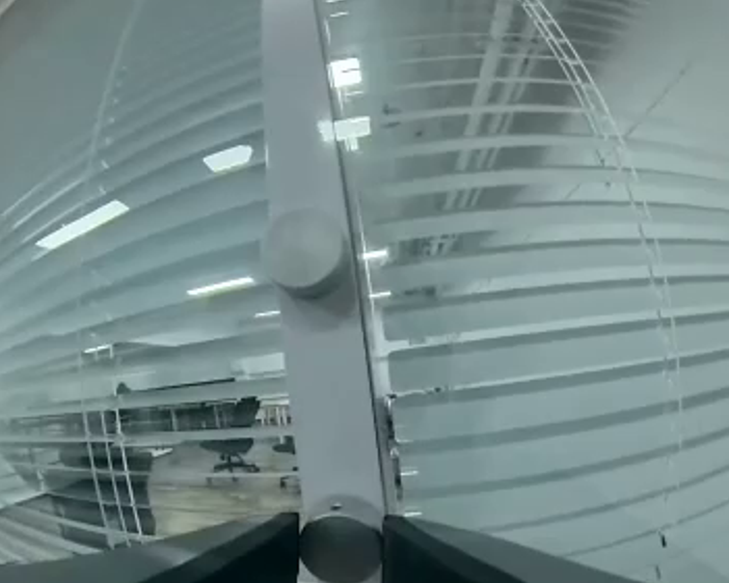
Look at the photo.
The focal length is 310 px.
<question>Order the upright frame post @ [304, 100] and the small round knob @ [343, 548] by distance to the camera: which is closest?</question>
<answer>That's the small round knob.</answer>
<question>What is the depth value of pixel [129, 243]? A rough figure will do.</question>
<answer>Approximately 17 centimeters.</answer>
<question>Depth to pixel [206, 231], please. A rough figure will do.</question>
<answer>Roughly 17 centimeters from the viewpoint.</answer>
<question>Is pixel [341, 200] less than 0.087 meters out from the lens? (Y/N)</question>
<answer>N</answer>
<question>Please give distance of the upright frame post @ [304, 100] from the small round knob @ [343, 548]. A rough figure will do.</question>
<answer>Looks like 19 centimeters.</answer>
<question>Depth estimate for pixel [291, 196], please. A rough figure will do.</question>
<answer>Somewhere near 14 centimeters.</answer>
